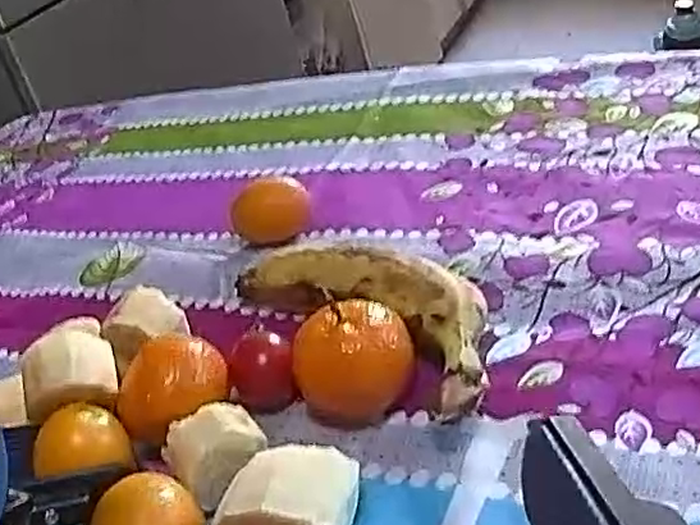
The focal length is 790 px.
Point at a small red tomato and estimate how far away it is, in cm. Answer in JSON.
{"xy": [257, 365], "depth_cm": 28.4}
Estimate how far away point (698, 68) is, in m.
0.40
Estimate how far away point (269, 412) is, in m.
0.29
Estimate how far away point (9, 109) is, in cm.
100.7
